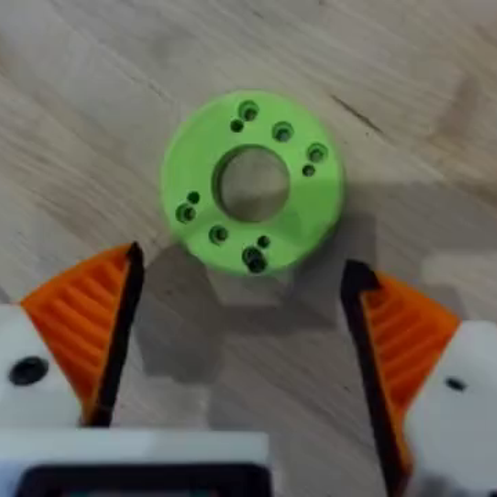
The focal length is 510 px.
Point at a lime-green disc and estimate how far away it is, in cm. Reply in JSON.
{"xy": [250, 119], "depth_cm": 24.7}
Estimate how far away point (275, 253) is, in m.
0.239
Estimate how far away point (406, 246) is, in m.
0.251
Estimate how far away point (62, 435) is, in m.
0.116
